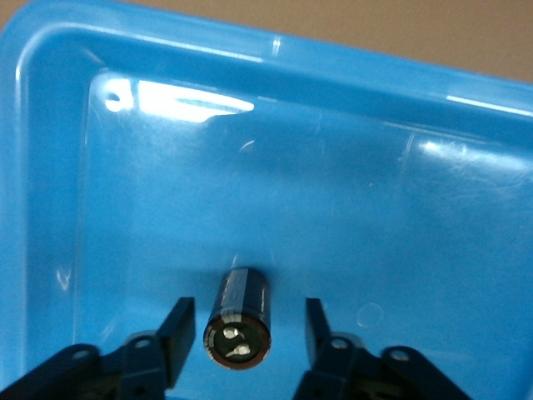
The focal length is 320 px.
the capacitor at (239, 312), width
27 mm
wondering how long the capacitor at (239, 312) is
52 mm
